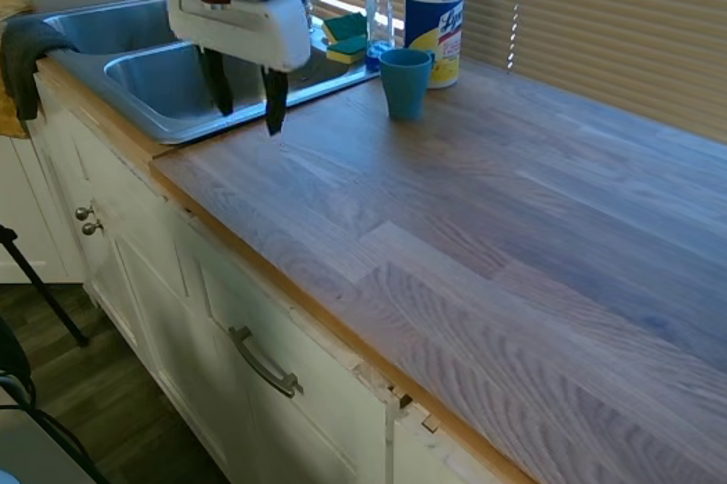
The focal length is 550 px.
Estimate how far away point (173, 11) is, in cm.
64.5
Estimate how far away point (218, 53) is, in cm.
66.1
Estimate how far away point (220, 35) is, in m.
0.613
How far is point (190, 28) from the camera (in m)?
0.641
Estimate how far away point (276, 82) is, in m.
0.616
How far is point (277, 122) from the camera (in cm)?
65.3
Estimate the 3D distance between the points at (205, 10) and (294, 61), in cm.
13.2
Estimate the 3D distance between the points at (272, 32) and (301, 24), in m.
0.031
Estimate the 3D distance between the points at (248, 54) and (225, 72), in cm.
9.3
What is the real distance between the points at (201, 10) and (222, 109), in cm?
13.0
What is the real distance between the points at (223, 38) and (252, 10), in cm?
7.9
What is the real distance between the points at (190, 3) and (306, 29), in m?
0.154
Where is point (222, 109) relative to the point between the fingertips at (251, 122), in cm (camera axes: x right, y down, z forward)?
-3.9, -1.6, 0.7
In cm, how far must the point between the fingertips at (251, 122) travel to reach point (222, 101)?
4.6
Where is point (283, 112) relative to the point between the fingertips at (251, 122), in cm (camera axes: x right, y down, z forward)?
4.6, -0.9, -3.4
